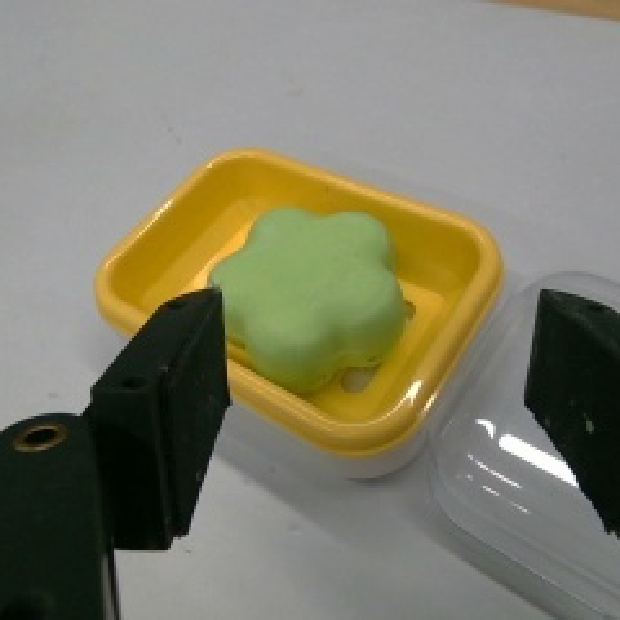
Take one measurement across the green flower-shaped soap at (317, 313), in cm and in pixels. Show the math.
Actual size ~ 6.0 cm
Edges: (282, 208), (338, 375)
Size in the image = sqrt((338 - 282)**2 + (375 - 208)**2) = 176 px
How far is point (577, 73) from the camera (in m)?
0.29
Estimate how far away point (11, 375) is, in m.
0.23
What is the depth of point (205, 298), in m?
0.09
